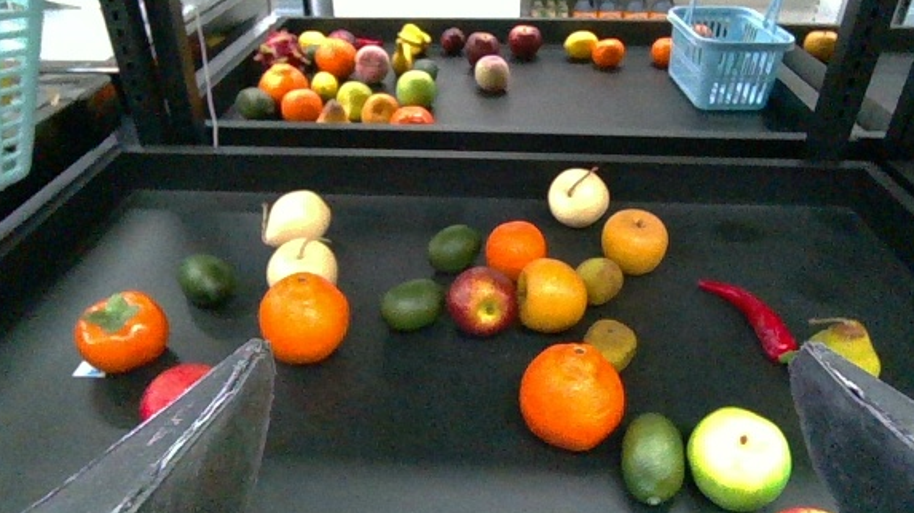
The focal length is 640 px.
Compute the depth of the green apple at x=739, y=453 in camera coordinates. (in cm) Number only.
52.3
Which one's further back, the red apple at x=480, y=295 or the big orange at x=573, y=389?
red apple
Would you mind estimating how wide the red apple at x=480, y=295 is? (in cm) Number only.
7.8
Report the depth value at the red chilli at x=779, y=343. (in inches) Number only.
27.0
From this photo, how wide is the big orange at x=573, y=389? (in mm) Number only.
95
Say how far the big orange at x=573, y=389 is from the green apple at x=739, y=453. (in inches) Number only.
5.7
